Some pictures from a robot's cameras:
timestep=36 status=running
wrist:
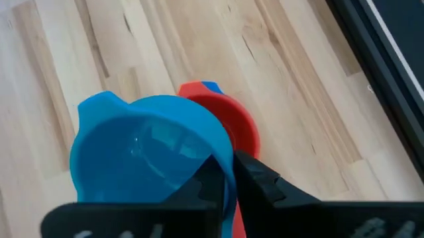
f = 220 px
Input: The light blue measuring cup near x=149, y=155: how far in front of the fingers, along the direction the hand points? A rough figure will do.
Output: 0.01 m
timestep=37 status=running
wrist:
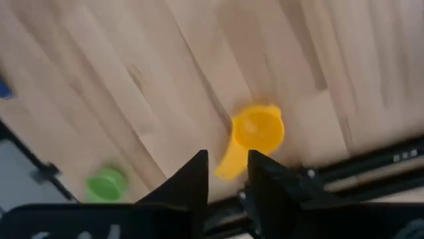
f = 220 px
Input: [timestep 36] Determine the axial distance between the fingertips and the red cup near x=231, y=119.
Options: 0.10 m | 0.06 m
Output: 0.06 m
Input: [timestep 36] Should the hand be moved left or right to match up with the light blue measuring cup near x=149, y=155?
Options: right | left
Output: left
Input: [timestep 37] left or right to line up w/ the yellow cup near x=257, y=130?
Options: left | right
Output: right
